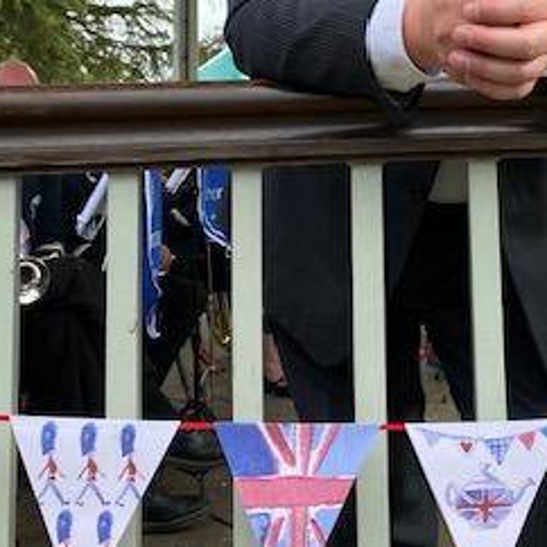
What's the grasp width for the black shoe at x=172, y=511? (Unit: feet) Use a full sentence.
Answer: In reality, the black shoe at x=172, y=511 is 0.3 feet wide.
